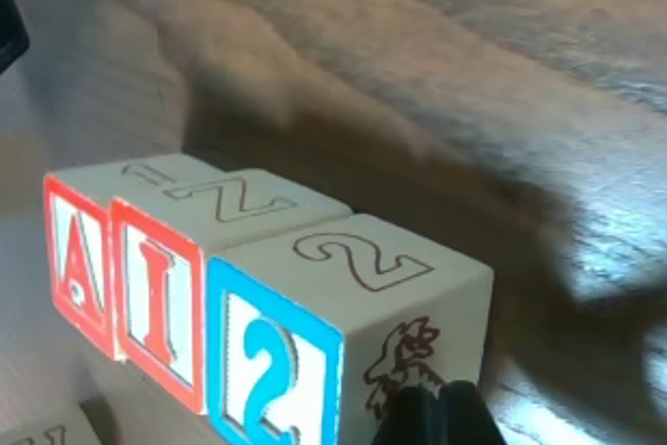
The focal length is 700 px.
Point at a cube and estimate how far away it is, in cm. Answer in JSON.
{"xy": [350, 303], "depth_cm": 8.9}
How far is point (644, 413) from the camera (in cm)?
9.1
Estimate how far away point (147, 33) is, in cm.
16.1
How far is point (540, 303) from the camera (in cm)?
9.9
